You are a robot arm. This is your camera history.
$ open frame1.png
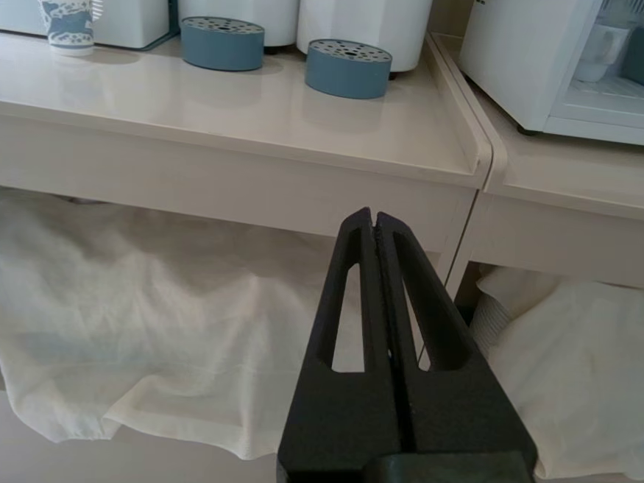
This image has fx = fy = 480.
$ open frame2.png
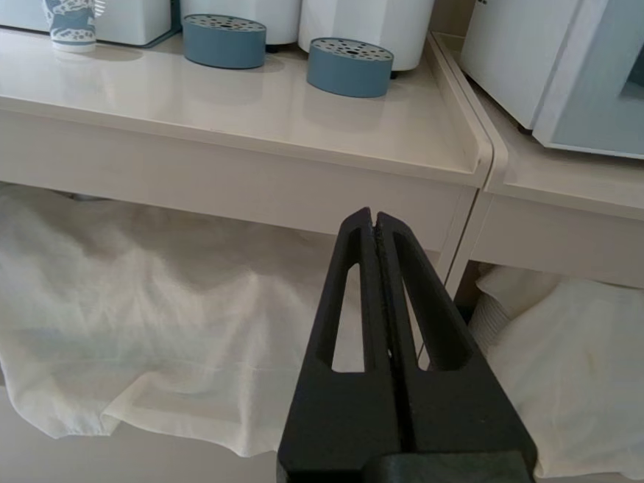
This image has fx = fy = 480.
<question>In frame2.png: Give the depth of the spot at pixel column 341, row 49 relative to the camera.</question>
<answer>0.665 metres</answer>
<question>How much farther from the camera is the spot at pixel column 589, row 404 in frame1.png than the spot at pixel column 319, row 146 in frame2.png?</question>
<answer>0.271 metres</answer>
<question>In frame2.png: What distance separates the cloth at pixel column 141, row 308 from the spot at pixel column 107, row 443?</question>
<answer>0.264 metres</answer>
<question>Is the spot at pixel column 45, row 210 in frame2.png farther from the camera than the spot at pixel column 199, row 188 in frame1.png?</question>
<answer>Yep</answer>
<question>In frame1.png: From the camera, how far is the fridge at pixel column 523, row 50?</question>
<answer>0.615 metres</answer>
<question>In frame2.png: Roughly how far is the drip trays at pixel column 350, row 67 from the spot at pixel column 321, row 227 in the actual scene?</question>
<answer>0.231 metres</answer>
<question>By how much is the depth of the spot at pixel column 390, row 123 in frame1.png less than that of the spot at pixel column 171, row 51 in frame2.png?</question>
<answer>0.129 metres</answer>
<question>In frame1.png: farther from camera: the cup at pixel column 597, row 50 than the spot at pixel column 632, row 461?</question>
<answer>Nope</answer>
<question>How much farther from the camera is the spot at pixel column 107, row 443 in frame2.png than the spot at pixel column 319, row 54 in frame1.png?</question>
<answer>0.194 metres</answer>
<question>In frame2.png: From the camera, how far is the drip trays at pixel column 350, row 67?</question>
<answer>0.629 metres</answer>
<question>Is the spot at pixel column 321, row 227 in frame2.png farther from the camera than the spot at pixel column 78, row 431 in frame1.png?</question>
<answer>Nope</answer>
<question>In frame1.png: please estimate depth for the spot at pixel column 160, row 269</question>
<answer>0.753 metres</answer>
